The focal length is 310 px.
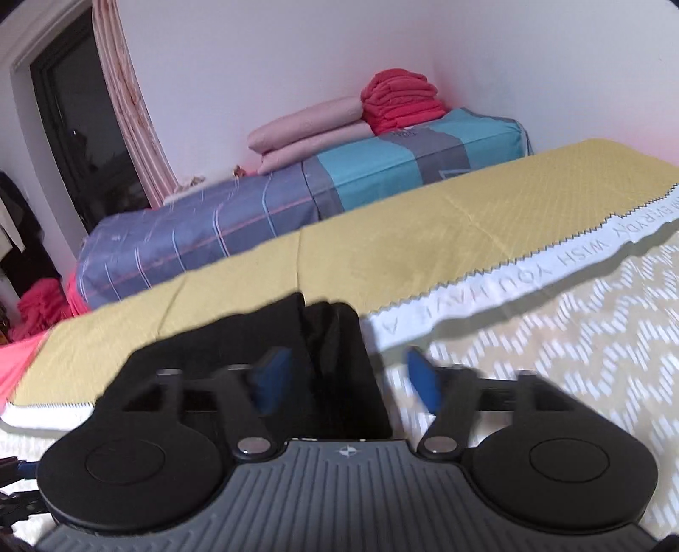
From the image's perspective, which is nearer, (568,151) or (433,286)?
(433,286)

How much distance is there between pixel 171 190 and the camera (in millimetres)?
1473

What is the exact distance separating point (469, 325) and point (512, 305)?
0.043 meters

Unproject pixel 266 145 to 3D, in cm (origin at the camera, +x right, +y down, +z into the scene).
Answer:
(-32.0, -52.4, 117.6)

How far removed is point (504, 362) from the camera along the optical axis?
0.191m

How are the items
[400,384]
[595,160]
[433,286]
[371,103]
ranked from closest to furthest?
[400,384] < [433,286] < [595,160] < [371,103]

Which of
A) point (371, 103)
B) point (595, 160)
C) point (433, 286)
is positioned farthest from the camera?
point (371, 103)

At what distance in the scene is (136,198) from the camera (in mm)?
1634

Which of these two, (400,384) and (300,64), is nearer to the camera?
(400,384)

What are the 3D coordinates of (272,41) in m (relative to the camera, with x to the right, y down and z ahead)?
(-0.347, -1.103, 1.169)

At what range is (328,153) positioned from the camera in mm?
1129

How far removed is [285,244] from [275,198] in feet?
1.576

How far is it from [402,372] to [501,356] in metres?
0.071

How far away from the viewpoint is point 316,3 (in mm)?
1078

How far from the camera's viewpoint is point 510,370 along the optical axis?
184 millimetres

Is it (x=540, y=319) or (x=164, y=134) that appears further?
(x=164, y=134)

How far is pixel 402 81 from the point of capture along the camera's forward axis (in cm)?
115.7

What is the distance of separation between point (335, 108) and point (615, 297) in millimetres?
1187

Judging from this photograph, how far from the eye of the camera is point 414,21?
1.146 metres

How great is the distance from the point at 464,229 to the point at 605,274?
175 mm

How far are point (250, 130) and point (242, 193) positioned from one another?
53.5 cm

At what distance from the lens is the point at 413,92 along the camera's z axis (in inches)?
46.53

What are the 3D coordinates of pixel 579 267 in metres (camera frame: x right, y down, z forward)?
(0.212, -0.008, 0.233)
